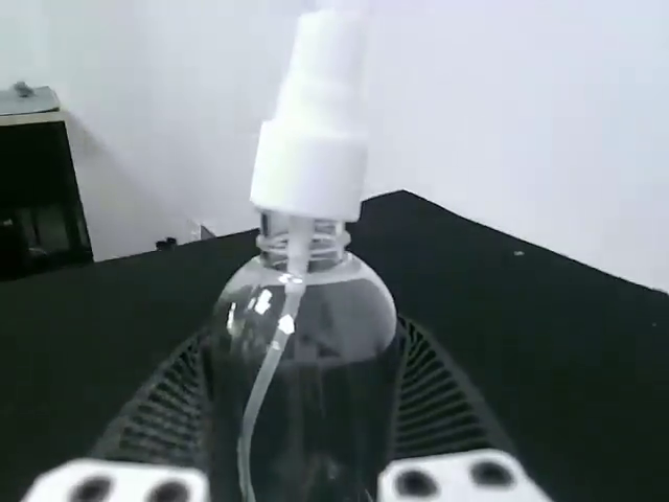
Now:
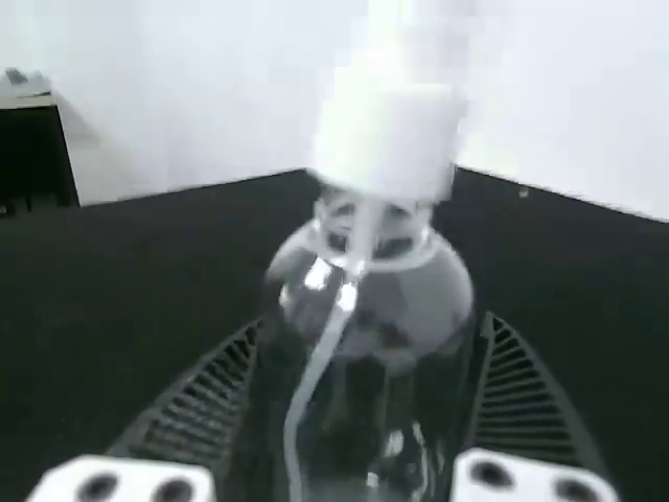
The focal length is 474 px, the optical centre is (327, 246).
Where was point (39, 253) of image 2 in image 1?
[64, 322]
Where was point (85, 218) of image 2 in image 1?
[104, 280]
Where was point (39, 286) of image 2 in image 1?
[67, 360]
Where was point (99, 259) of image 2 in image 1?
[121, 330]
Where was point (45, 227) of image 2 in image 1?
[68, 291]
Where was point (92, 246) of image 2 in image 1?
[113, 314]
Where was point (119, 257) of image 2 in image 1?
[139, 328]
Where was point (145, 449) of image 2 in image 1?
on the gripper
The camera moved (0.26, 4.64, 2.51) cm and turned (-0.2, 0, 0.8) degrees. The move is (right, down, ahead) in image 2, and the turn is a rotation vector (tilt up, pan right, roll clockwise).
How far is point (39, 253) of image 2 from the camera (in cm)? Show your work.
Same point in image 1: (64, 322)
Lens distortion: small
With the camera's turn undone = (64, 322) rotated by (0.2, 0, -0.8) degrees = (65, 324)
Disparity in y = 324 - 253 = 71 px
Pixels from centre = 324 - 246 = 78 px
Depth = (focal length · move down - pixels from centre · move ahead) / disparity = (474 · 4.64 - 78 · 2.51) / 71 = (2199.36 - 195.78) / 71 = 2003.58 / 71 = 28.2 cm
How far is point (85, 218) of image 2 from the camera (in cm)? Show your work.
Same point in image 1: (104, 280)
Lens distortion: small
With the camera's turn undone = (104, 280) rotated by (0.2, 0, -0.8) degrees = (105, 281)
Disparity in y = 281 - 218 = 63 px
Pixels from centre = 281 - 246 = 35 px
Depth = (focal length · move down - pixels from centre · move ahead) / disparity = (474 · 4.64 - 35 · 2.51) / 63 = (2199.36 - 87.85) / 63 = 2111.51 / 63 = 33.5 cm
